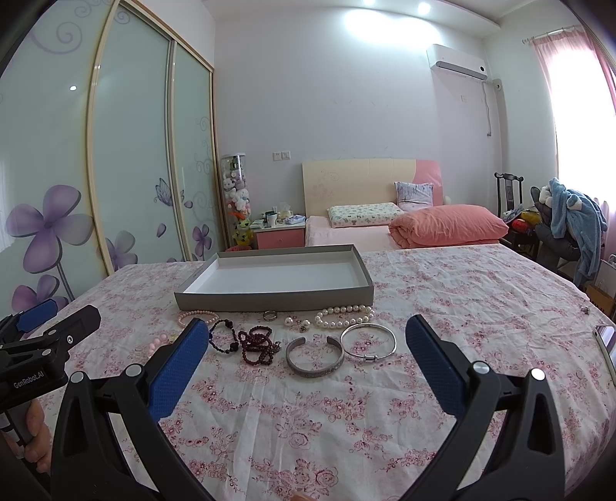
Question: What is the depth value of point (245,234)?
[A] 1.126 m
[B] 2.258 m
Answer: B

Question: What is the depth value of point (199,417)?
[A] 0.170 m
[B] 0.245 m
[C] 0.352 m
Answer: A

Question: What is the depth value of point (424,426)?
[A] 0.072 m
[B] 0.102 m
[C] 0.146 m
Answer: C

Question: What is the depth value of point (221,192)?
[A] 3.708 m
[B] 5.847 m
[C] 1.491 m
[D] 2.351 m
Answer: D

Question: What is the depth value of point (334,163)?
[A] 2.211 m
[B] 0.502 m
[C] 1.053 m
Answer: A

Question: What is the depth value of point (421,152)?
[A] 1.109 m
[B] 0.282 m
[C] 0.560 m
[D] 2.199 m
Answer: D

